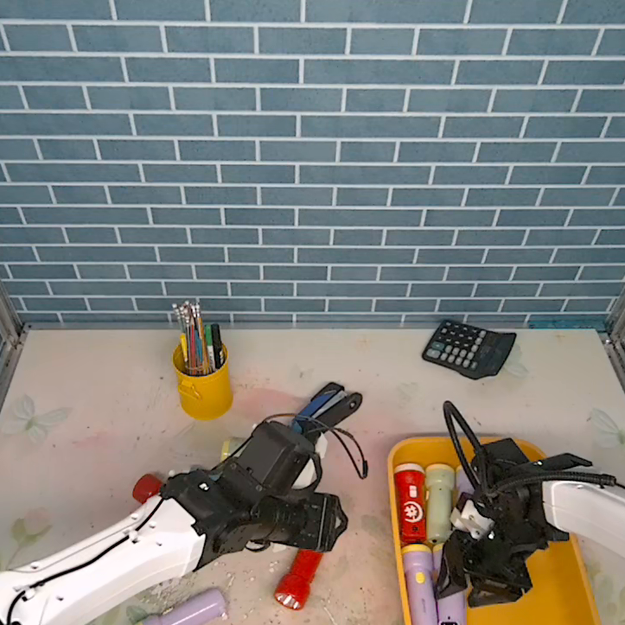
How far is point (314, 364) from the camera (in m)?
1.192
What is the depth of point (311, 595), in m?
0.896
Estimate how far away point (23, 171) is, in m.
1.026
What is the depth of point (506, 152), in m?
1.000
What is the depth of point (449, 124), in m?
0.966
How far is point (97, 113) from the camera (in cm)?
95.4
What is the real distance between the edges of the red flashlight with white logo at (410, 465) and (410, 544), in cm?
12.4
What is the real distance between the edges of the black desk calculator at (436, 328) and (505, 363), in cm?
14.5
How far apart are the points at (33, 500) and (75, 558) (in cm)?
58.6
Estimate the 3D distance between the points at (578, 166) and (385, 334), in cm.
43.6
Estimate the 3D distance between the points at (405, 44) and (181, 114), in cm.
33.8
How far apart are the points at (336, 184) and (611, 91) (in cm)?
42.4
